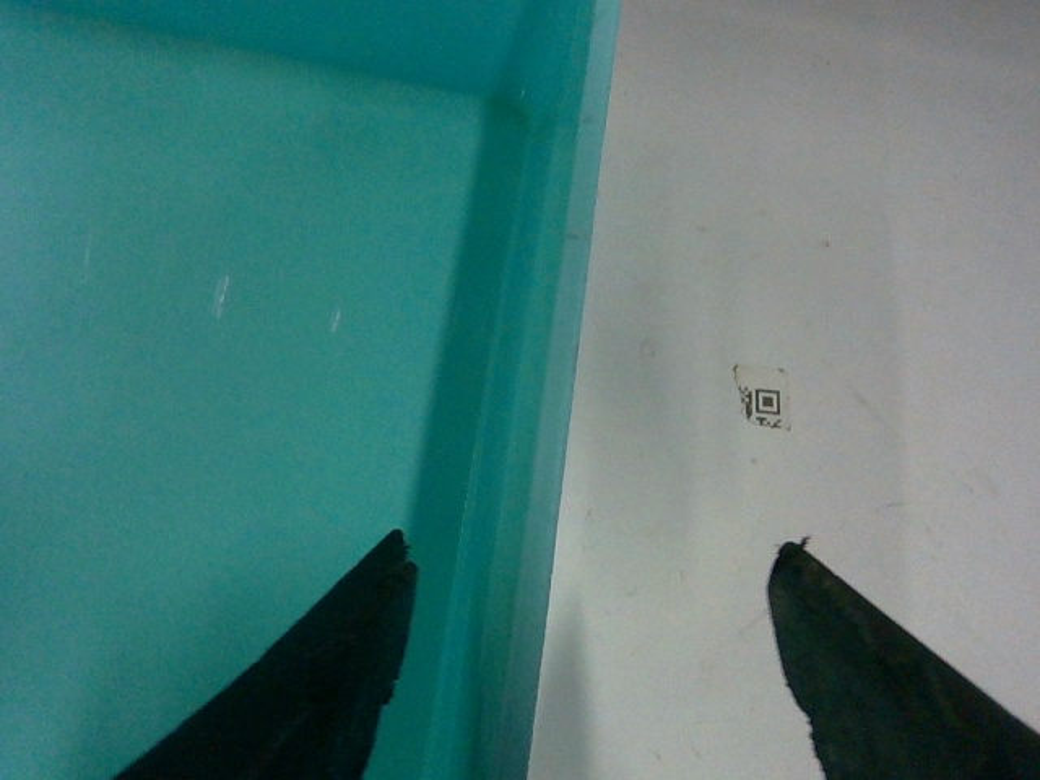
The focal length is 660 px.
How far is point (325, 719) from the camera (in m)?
0.071
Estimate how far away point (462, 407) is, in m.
0.188
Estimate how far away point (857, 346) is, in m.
0.202
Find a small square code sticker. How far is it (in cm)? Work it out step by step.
Location: (764, 389)
Edge pixels: (760, 368), (763, 427)
Size in pixels = √((763 - 760)² + (427 - 368)²) = 59 px
Physical size ≈ 1.8 cm
Depth = focal length · physical size / size in pixels = 660 · 1.8 / 59 = 20.1 cm
